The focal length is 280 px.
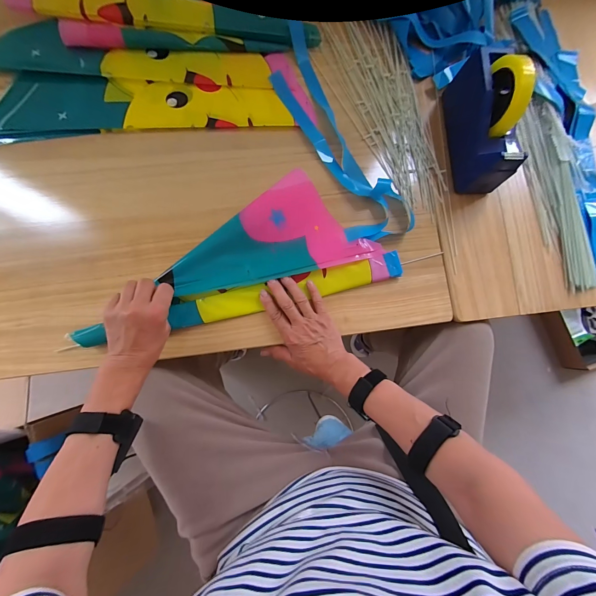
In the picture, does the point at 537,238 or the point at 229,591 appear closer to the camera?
the point at 229,591

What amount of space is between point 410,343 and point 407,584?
382 millimetres

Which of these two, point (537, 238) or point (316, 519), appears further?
point (537, 238)

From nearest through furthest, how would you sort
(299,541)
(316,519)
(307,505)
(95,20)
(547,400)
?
(299,541), (316,519), (307,505), (95,20), (547,400)

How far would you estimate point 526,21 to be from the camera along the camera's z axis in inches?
22.11

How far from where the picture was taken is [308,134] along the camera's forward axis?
1.653ft

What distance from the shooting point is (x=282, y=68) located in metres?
0.511

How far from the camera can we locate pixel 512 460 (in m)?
1.048

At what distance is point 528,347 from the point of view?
3.288 feet

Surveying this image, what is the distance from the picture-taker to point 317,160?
0.502 m

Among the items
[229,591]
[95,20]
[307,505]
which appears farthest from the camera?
[95,20]

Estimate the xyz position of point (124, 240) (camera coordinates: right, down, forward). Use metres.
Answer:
(-0.283, -0.094, 0.464)

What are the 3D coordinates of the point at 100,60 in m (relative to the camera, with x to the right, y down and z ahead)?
(-0.337, -0.407, 0.486)

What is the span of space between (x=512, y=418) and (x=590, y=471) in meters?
0.275

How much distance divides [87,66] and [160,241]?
324 mm

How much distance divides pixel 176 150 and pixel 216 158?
0.071 meters

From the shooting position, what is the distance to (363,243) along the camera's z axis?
47.5 cm

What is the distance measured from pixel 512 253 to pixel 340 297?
32.5 cm

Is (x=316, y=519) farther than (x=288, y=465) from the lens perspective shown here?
No

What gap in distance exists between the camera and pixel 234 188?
1.599 ft

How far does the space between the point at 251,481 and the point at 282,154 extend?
53.2 cm

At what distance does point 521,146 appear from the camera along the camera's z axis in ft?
1.778

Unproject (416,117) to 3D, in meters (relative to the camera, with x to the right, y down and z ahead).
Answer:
(0.221, -0.335, 0.528)
